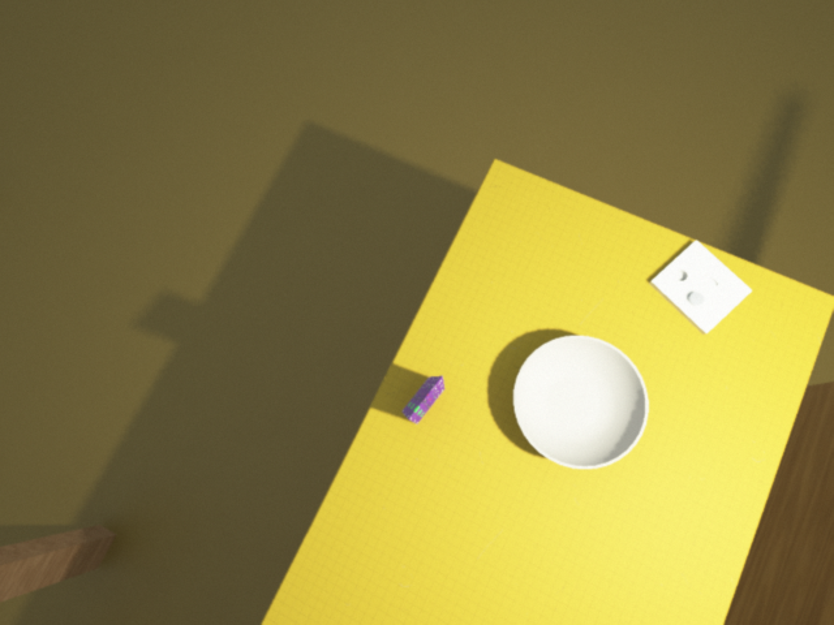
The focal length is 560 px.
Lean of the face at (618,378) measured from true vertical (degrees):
42
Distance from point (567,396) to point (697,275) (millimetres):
271
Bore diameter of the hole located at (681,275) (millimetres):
19
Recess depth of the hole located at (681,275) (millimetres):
11
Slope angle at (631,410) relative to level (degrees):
54
